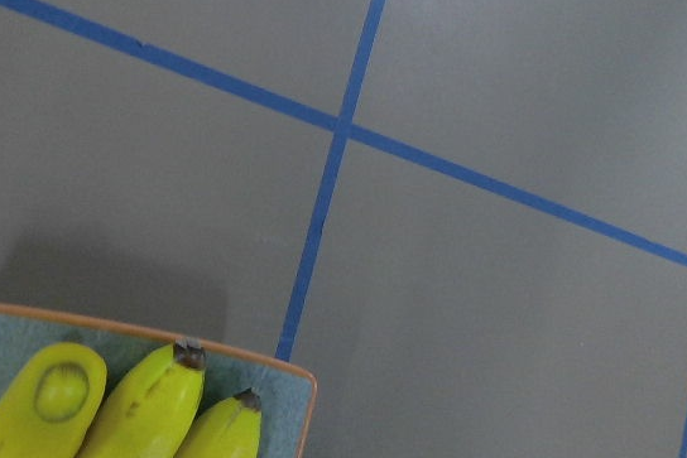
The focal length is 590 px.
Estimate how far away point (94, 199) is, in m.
0.32
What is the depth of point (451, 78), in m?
0.42
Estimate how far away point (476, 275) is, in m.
0.43
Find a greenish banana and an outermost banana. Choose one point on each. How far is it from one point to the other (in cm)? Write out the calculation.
Greenish banana: at (142, 422), depth ≈ 25.5 cm
Outermost banana: at (32, 434), depth ≈ 23.9 cm
Gap across the image ≈ 4.0 cm
Depth gap = 25.5 - 23.9 = 1.6 cm
Total distance = √(gap across the image² + depth gap²) = √(4.0² + 1.6²) = 4.3 cm
